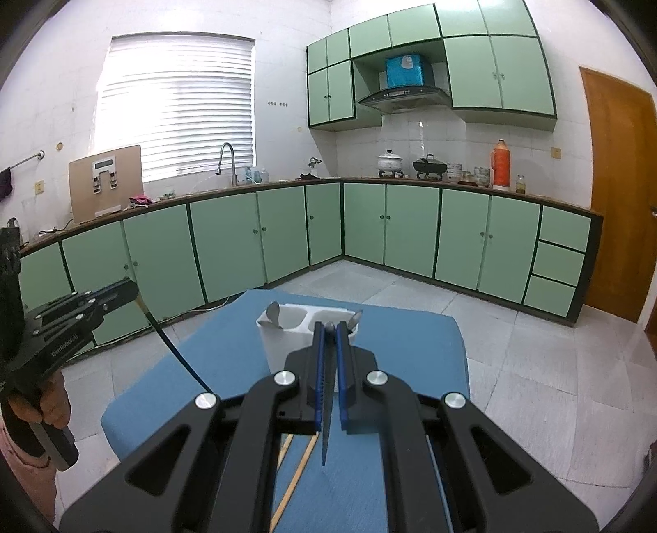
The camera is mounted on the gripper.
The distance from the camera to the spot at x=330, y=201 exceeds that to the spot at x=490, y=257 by 2.4 feet.
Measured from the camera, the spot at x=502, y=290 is 4.8 feet away.
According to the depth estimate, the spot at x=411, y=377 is 1.3 feet from the camera.
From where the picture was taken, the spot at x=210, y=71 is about 4.9 feet away.
